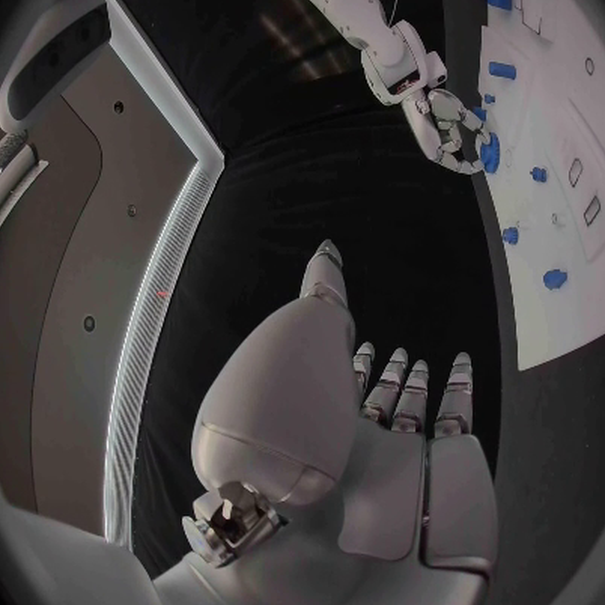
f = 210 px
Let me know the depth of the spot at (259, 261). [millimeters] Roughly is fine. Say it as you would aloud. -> nine hundred seventy-one millimetres
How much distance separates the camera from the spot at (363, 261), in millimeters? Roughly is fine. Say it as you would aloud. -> seven hundred fourteen millimetres
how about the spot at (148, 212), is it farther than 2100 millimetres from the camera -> no
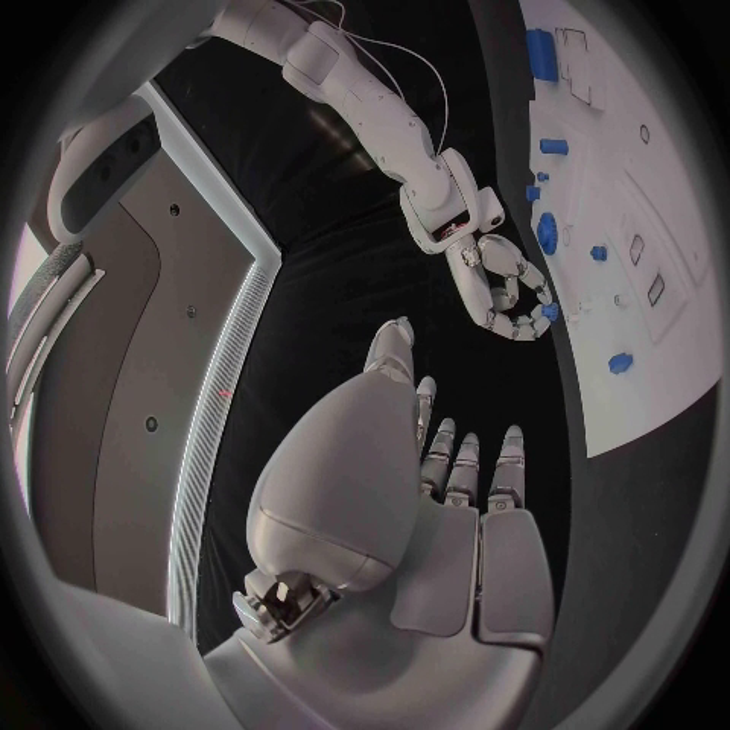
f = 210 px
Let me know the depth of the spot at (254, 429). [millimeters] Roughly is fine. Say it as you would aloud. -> one thousand twenty-seven millimetres
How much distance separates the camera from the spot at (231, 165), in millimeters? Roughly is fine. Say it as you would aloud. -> one thousand ninety-nine millimetres
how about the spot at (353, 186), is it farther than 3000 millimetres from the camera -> no
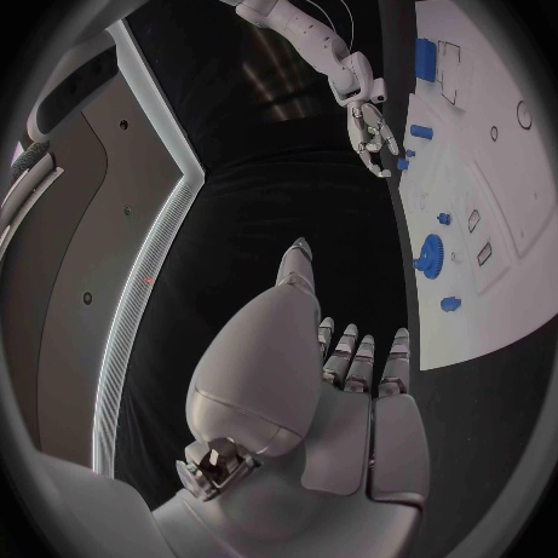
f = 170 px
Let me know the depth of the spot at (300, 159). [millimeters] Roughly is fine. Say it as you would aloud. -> one thousand one hundred thirty-nine millimetres
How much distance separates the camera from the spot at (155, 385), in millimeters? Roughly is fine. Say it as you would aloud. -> seven hundred ninety-nine millimetres
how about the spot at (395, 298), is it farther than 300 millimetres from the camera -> yes
